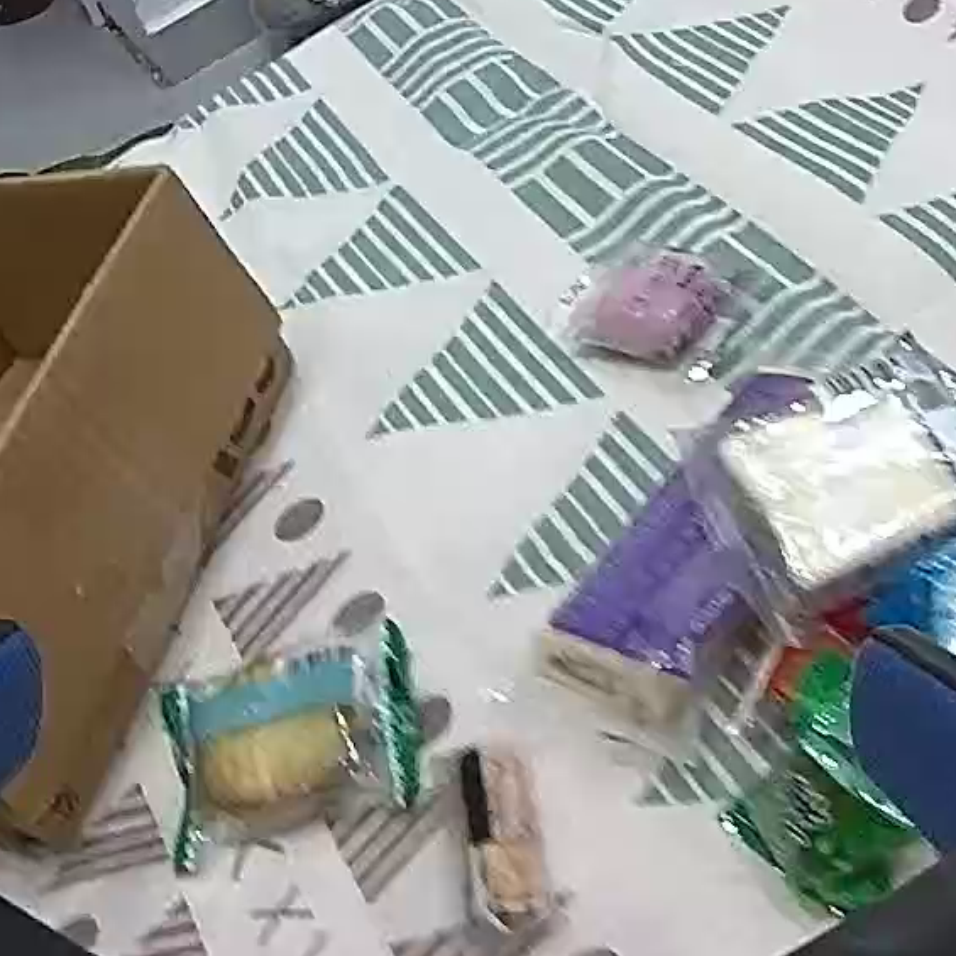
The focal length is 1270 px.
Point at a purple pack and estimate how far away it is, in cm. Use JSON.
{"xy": [655, 621], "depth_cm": 31.7}
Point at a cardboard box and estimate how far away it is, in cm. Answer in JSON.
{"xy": [100, 302], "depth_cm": 37.0}
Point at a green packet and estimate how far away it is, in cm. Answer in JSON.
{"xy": [280, 736], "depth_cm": 33.9}
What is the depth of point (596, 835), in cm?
30.2
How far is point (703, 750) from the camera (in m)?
0.309
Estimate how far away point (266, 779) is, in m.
0.331
